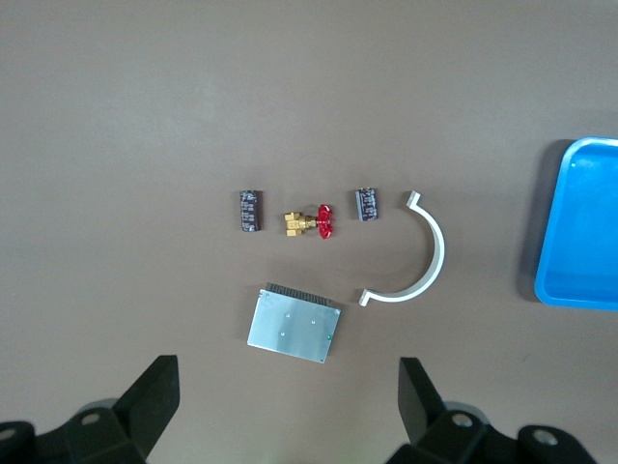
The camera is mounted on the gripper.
What translation, sideways and vertical only, points the jaws at the red handwheel at column 325, row 221?
[A] right by 3.0 centimeters, down by 4.9 centimeters [B] left by 3.0 centimeters, up by 4.9 centimeters [C] right by 3.0 centimeters, up by 4.9 centimeters [D] left by 3.0 centimeters, down by 4.9 centimeters
[C]

What's the approach-axis offset to the flat silver metal box at column 291, row 323 from the fingertips?
[A] 42.4 centimeters [B] 89.9 centimeters [C] 403.9 centimeters [D] 190.6 centimeters
[A]

Suppose you drive the end effector forward by 20 centimeters. Would you still come up short of the red handwheel at column 325, row 221?
[A] Yes [B] No
[A]

